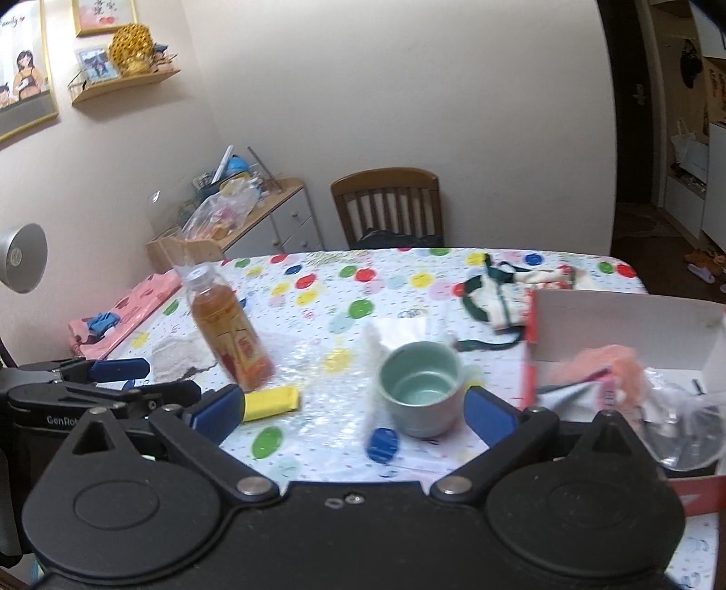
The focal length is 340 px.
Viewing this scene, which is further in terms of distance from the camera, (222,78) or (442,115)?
(222,78)

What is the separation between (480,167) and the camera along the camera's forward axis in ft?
3.514

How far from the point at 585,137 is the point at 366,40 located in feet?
2.722

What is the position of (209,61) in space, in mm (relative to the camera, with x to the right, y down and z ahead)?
(-619, -1040, 1034)

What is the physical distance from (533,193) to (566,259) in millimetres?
699

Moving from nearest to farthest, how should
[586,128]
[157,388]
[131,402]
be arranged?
[131,402] < [157,388] < [586,128]

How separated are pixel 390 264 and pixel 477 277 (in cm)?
18.1

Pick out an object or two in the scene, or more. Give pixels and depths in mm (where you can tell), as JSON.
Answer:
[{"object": "mint cup", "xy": [420, 395]}, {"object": "pink sheet", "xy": [123, 313], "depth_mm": 757}, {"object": "pink cloth", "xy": [608, 363], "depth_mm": 226}]

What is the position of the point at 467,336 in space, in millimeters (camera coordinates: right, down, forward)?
(146, 35, 431)

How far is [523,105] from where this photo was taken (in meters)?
0.880

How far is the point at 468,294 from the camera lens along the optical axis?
478 mm

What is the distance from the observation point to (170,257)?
32.06 inches

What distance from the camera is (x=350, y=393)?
39.7 centimetres

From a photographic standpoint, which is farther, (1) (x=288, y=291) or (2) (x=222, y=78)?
(2) (x=222, y=78)

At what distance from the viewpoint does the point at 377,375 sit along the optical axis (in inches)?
12.49

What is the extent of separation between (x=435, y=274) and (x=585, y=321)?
29.3 centimetres

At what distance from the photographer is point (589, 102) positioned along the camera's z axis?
78.0cm

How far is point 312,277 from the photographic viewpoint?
658 mm
